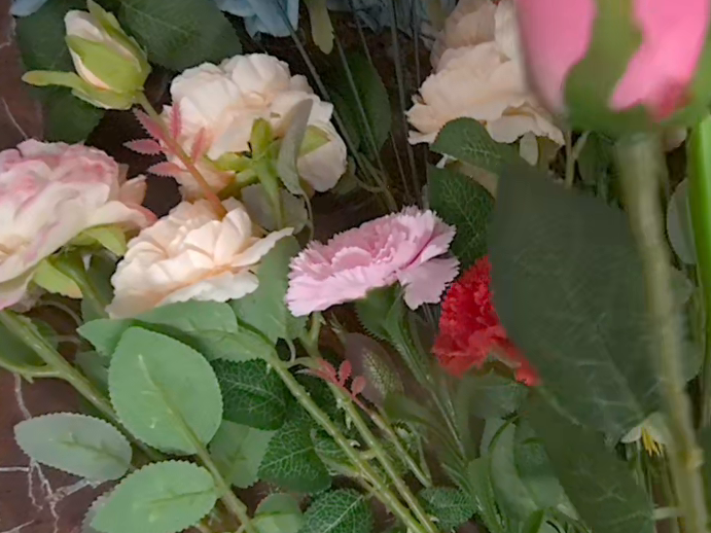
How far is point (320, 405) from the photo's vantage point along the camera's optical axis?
30.9 centimetres

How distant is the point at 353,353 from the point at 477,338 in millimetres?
76

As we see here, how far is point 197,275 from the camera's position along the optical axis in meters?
0.274

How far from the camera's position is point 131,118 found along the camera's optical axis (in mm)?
352

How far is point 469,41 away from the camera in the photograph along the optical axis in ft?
1.135

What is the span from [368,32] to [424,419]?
0.634 feet

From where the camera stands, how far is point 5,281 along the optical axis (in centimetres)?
27.5

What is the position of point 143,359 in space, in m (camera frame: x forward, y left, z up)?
(0.269, 0.073, -0.032)

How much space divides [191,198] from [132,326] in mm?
68

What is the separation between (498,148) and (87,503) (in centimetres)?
21.9

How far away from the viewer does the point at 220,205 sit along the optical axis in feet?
0.981

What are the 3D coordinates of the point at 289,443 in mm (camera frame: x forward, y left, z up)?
(285, 24, -67)

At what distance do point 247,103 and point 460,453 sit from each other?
0.166m

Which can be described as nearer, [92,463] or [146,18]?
[92,463]

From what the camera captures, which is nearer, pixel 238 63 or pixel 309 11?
pixel 238 63

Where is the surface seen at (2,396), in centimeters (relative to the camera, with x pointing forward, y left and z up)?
(31.2, 13.8, -5.0)

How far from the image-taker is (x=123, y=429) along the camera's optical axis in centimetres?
28.4

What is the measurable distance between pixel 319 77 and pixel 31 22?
115 millimetres

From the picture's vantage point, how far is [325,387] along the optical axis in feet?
1.026

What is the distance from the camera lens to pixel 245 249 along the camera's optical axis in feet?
0.932
